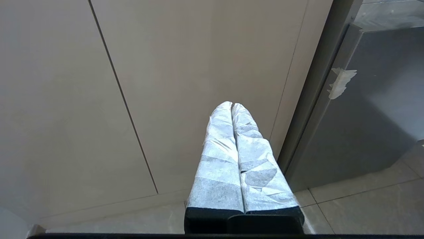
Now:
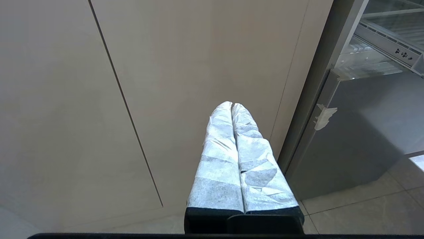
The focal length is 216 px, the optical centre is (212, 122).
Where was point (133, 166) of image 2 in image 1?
[123, 143]
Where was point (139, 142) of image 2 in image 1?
[129, 113]
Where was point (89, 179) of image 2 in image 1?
[74, 158]
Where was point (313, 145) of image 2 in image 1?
[326, 120]
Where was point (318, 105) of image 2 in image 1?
[332, 70]
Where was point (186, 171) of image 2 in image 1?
[183, 152]
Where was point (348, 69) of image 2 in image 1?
[371, 22]
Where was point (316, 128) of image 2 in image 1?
[330, 97]
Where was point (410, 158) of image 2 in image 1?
[423, 146]
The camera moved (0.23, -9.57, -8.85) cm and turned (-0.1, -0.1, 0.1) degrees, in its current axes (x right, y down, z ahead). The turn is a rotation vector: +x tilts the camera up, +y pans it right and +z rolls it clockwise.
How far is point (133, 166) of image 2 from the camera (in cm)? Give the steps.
Match in image 1: (123, 143)
Lens distortion: small
Corrected for the turn = (123, 143) rotated by (0.1, 0.1, -0.1) degrees = (123, 143)
Disparity in y = 143 - 166 = -23 px
Pixels from centre = 143 - 122 = 21 px
Depth = (focal length * move down - pixels from centre * move ahead) / disparity = (216 * (-9.57) - 21 * (-8.85)) / (-23) = (-2067.12 - (-185.85)) / (-23) = -1881.27 / (-23) = 81.8 cm
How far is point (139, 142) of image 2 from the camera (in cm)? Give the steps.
Match in image 1: (129, 113)
Lens distortion: small
Corrected for the turn = (129, 113) rotated by (0.1, 0.1, -0.1) degrees = (129, 113)
Disparity in y = 113 - 142 = -29 px
Pixels from centre = 113 - 122 = -9 px
Depth = (focal length * move down - pixels from centre * move ahead) / disparity = (216 * (-9.57) - (-9) * (-8.85)) / (-29) = (-2067.12 - 79.65) / (-29) = -2146.77 / (-29) = 74.0 cm
